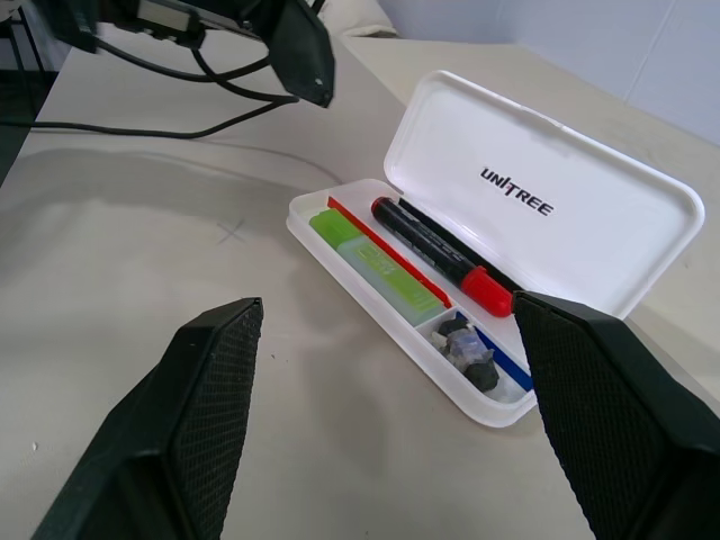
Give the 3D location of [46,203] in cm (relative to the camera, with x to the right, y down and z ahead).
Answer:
(-20.1, -4.4, 28.7)

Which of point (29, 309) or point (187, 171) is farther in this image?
point (187, 171)

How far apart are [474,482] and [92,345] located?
7.47 inches

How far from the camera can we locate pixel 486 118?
0.907 ft

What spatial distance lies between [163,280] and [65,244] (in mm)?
65

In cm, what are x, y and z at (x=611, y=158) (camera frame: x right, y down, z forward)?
(13.4, -5.8, 22.8)

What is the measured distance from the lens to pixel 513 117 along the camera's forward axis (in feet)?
0.86

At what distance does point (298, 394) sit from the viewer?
8.59 inches

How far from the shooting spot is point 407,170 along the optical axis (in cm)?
32.6

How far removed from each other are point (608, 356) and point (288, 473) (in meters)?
0.15

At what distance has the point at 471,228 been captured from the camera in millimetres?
299

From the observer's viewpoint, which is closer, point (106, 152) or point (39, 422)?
point (39, 422)

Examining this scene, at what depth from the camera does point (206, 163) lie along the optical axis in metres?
0.36

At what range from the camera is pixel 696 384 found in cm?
26.2

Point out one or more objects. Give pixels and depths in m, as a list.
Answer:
- red marker [438, 253]: 0.292 m
- white pencil case [371, 313]: 0.260 m
- lime-green marker [378, 270]: 0.267 m

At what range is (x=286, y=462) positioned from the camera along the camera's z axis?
19.1cm

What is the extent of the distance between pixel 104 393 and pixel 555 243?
0.817ft
